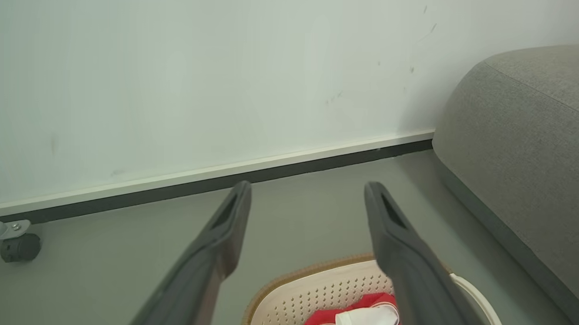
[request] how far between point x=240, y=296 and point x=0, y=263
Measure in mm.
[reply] In the real scene, point x=240, y=296 and point x=0, y=263 are separated by 500 millimetres, point to point.
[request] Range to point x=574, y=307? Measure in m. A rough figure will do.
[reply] Point x=574, y=307 appears at a camera distance of 0.38 metres.
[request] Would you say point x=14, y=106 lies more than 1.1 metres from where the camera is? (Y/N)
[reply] N
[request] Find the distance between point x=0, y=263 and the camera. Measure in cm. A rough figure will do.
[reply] The distance between the lens and point x=0, y=263 is 56 centimetres.
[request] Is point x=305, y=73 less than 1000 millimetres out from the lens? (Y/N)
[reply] Y
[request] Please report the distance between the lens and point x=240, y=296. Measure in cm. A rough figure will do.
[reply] The camera is separated from point x=240, y=296 by 51 centimetres.
